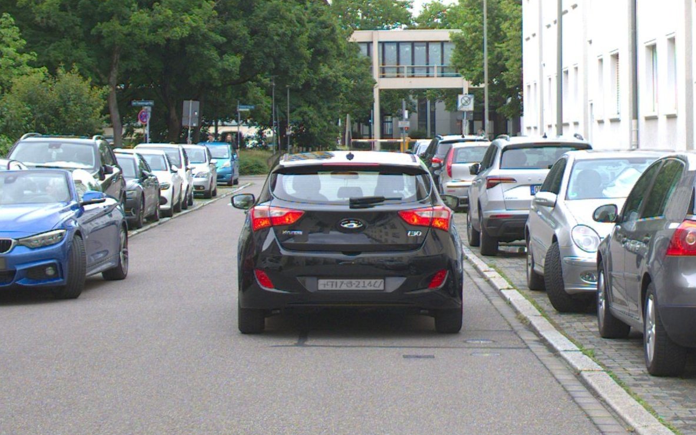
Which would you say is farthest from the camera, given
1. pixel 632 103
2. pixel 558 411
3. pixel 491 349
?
pixel 632 103

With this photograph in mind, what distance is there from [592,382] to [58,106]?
196 feet

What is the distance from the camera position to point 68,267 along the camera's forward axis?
66.5 ft

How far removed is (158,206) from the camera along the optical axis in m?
39.0

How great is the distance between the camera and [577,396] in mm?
12241

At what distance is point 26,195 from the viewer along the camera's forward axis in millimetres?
22961

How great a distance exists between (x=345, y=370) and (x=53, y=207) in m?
7.99

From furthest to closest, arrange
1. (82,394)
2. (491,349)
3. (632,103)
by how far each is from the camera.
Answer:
(632,103) > (491,349) > (82,394)

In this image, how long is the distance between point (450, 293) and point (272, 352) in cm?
151

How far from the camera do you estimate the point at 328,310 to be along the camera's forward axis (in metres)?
15.2

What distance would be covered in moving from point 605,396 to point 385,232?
3.18 meters

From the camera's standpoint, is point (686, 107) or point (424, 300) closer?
point (424, 300)

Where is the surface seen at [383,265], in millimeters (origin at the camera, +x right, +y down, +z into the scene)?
(267, 358, 15119)

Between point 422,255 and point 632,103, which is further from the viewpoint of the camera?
point 632,103

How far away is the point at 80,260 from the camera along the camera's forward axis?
2030 centimetres

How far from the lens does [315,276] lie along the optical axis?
1512 cm

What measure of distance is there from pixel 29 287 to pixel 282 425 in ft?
31.8

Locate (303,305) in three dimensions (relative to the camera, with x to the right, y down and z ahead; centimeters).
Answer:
(-33, 66, 1517)

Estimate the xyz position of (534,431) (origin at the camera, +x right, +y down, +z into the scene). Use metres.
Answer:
(0.99, 1.13, 10.75)

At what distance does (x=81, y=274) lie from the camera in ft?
66.7

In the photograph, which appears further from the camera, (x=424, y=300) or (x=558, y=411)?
(x=424, y=300)

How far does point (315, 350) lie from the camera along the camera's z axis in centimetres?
1488

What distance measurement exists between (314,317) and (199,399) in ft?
12.4
